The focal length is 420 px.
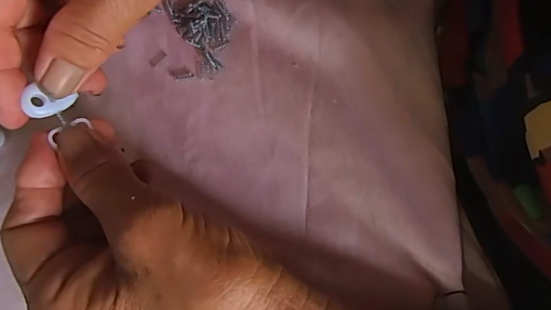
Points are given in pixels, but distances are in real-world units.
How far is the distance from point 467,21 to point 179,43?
0.557 feet

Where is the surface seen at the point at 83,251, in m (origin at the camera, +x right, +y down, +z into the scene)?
(-0.077, 0.039, 0.174)

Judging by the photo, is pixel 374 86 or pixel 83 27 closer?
pixel 83 27

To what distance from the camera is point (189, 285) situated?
0.496ft

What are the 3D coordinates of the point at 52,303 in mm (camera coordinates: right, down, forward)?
(-81, 54, 158)

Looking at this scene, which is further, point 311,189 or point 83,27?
point 311,189

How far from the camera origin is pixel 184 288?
0.15 m

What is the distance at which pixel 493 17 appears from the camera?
20.6cm

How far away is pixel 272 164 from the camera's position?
0.801ft

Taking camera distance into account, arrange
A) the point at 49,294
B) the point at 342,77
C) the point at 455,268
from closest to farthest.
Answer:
1. the point at 49,294
2. the point at 455,268
3. the point at 342,77

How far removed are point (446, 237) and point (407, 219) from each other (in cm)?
2.3

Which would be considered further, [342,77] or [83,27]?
[342,77]

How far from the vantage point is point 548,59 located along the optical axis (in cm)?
16.9

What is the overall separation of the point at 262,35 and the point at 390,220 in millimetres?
132

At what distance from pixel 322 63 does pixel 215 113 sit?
2.79 inches

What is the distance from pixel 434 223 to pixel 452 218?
1.1 centimetres

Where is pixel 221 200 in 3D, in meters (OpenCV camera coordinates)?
(-0.030, 0.026, 0.241)

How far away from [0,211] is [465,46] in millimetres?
282

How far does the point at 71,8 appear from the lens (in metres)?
0.17

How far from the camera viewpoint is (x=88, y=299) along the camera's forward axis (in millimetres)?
158

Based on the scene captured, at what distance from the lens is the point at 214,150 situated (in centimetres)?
24.5

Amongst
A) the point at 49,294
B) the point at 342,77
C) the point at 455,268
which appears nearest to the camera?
the point at 49,294

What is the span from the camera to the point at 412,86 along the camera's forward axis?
239 millimetres
